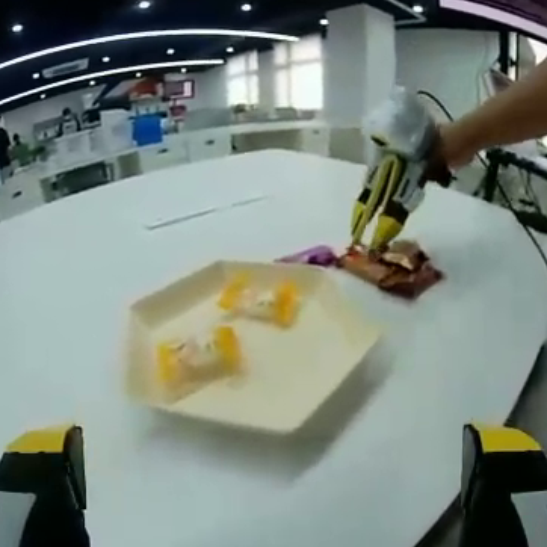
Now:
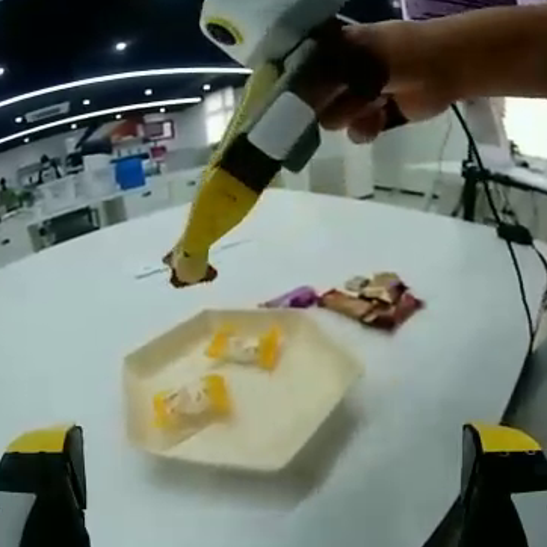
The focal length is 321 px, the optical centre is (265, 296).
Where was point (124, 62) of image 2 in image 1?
[147, 21]
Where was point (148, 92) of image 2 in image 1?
[170, 52]
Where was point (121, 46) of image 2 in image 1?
[145, 4]
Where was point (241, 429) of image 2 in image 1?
[250, 386]
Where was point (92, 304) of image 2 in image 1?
[102, 253]
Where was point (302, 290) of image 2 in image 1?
[320, 250]
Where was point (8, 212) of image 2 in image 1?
[21, 166]
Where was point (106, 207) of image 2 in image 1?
[121, 162]
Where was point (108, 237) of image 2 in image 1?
[121, 190]
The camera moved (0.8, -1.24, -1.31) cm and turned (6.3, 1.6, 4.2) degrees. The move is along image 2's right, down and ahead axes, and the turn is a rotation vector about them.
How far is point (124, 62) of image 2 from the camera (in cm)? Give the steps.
In image 1: (147, 21)
Lens distortion: too large to triangulate
Depth by eye ~ 375.2 cm
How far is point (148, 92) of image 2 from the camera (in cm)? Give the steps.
In image 1: (170, 52)
Lens distortion: too large to triangulate
Depth by eye ~ 530.7 cm
